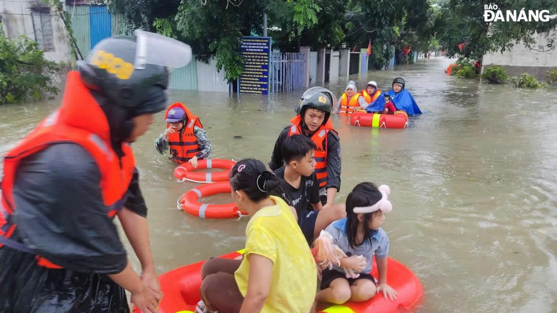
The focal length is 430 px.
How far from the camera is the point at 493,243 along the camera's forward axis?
3799mm

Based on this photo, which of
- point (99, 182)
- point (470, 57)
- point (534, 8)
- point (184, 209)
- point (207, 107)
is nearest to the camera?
point (99, 182)

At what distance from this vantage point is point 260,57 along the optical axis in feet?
43.6

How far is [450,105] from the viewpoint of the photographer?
12.3 meters

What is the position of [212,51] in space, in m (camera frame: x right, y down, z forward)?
(-2.10, -3.38, 13.91)

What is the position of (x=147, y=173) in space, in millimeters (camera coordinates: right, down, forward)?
(-1734, 221, 5738)

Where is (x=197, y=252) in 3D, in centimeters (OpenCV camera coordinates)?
(-68, 81, 367)

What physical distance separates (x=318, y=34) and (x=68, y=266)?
15939 millimetres

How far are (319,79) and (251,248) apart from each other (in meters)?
17.4

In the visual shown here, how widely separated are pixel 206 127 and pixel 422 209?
5.13m

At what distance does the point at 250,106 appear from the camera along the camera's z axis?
444 inches

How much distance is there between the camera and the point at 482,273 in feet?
10.9

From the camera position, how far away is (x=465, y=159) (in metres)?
6.49

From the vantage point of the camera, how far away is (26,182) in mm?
1152

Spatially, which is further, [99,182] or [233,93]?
[233,93]

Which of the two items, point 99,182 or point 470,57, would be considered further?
point 470,57

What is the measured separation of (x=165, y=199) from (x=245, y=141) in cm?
282

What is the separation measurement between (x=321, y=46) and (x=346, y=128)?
1020 cm

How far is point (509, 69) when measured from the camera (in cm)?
1917

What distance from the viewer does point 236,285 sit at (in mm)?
2250

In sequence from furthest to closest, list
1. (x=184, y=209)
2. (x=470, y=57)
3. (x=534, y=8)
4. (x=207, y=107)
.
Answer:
(x=470, y=57) → (x=207, y=107) → (x=534, y=8) → (x=184, y=209)

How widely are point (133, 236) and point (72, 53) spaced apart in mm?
13739
